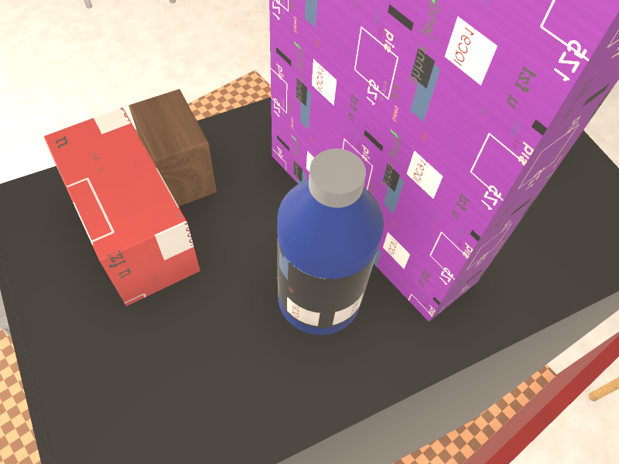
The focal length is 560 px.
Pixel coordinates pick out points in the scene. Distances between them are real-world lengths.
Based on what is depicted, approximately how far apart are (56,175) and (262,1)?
244.0 cm

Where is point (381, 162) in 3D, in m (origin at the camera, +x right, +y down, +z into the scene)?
(0.046, -0.045, 0.362)

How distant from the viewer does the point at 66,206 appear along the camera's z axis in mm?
469

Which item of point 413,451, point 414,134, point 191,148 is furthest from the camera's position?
point 413,451

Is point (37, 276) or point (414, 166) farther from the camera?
point (37, 276)

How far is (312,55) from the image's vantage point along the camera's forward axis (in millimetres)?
359

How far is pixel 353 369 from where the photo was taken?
0.41 meters

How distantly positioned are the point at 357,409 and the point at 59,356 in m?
0.22

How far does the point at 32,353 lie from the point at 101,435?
3.20 inches

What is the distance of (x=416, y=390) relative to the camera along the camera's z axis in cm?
40.4

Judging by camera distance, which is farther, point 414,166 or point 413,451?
point 413,451

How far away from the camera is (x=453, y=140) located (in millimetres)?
293

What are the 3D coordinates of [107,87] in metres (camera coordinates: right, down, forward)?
(-0.846, -0.607, 2.363)

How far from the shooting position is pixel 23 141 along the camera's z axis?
2197 millimetres

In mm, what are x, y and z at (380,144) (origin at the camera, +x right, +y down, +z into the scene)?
(44, -55, 351)

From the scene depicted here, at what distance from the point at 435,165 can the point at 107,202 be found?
21.9cm

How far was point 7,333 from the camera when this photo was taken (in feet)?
3.42

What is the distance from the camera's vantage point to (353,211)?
0.31m

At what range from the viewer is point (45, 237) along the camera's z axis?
0.45 m

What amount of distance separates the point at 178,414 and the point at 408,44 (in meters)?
0.28

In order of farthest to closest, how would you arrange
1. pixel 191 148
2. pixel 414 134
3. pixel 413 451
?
1. pixel 413 451
2. pixel 191 148
3. pixel 414 134

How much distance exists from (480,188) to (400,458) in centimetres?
80.1
